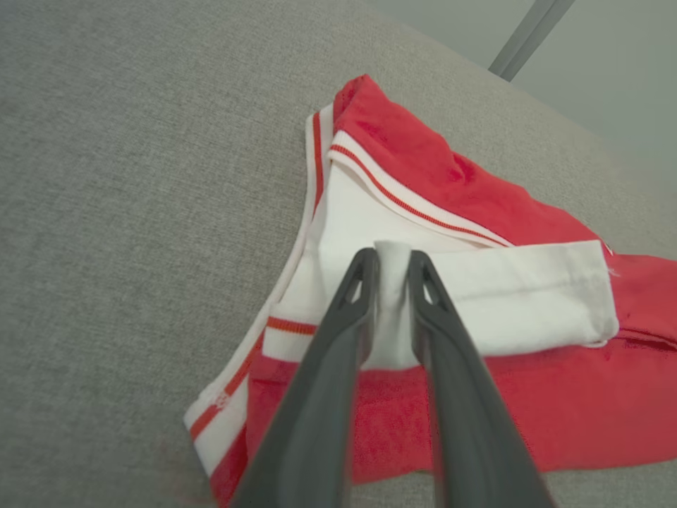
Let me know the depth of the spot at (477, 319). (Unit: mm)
124
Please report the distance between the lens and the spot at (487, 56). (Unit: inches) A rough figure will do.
24
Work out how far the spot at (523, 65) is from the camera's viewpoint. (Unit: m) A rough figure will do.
0.62
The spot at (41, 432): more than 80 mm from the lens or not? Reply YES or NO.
YES
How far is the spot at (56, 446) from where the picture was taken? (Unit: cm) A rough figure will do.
10
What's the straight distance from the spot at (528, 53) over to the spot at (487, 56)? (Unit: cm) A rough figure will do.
8
